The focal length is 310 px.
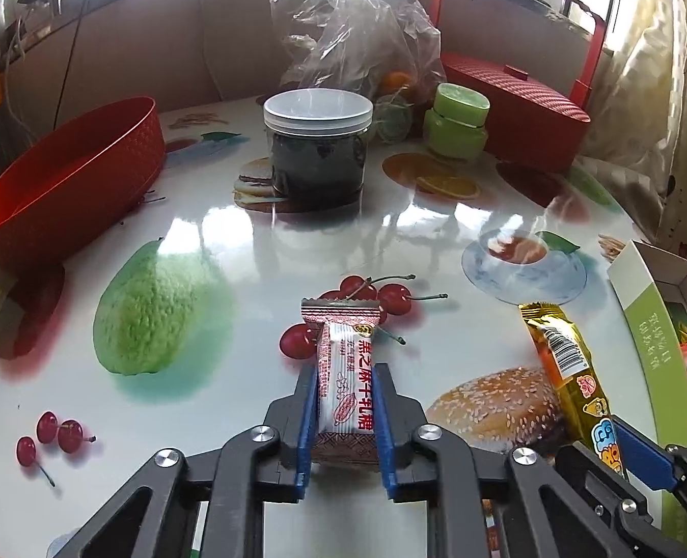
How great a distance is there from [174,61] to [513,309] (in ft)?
1.54

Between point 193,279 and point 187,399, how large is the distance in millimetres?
67

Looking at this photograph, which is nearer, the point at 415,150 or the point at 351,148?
the point at 351,148

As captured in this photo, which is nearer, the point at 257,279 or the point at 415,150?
the point at 257,279

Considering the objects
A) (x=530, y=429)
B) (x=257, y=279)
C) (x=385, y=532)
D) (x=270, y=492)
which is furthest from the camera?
(x=257, y=279)

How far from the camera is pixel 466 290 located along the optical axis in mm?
163

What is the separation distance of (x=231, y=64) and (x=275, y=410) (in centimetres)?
42.5

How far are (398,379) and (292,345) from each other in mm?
49

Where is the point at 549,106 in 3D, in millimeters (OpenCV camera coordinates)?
(202, -174, 225)

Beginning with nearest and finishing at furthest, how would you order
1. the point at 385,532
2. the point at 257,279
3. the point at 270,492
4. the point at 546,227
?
the point at 270,492 → the point at 385,532 → the point at 257,279 → the point at 546,227

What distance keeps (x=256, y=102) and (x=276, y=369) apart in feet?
1.11

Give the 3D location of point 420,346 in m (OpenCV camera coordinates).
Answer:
(0.036, 0.031, 0.140)

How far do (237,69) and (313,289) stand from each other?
359mm

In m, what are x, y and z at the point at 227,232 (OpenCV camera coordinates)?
(-0.071, -0.029, 0.181)

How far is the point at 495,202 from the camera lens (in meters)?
0.22

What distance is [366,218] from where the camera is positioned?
0.20 metres

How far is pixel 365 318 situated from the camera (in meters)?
0.13

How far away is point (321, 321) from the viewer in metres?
0.13

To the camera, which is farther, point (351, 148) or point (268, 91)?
point (268, 91)

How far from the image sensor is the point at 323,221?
19.1 cm

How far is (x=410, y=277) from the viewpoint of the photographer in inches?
6.51

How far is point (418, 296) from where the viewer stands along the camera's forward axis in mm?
158

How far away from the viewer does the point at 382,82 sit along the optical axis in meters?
0.24
